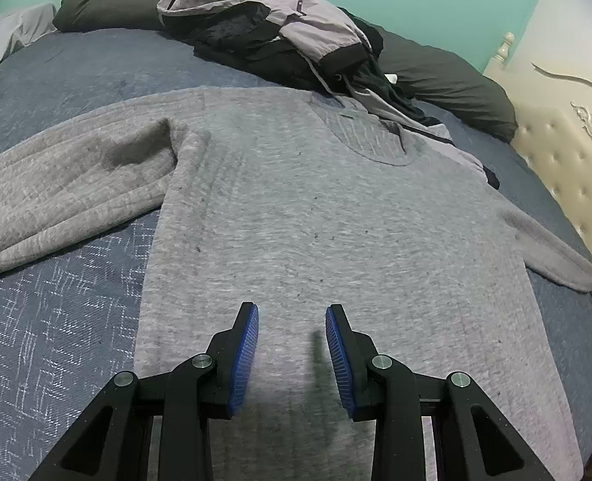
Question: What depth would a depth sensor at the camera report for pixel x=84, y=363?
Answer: Pixel x=84, y=363 sits about 95 millimeters away.

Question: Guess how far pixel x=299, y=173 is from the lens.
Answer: Looks like 231 millimeters.

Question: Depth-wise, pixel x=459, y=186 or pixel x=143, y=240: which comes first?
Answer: Going with pixel x=143, y=240.

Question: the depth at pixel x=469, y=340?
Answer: Pixel x=469, y=340 sits about 178 millimeters away.

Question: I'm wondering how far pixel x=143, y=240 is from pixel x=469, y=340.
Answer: The distance is about 258 millimeters.

